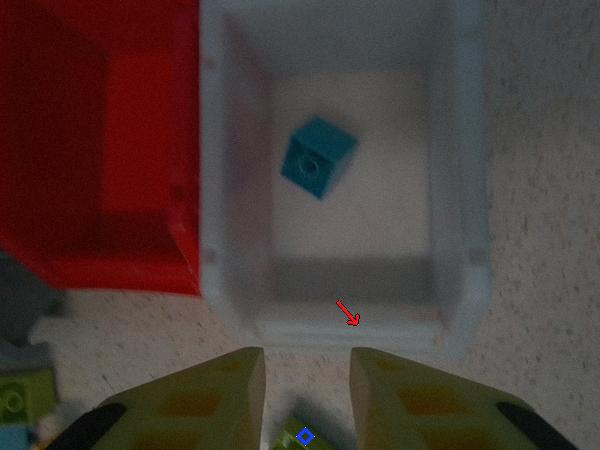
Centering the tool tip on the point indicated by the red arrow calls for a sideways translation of 1 in right.
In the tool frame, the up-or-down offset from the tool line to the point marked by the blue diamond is 5 in down.
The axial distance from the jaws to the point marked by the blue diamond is 3 in.
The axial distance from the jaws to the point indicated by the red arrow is 3 in.
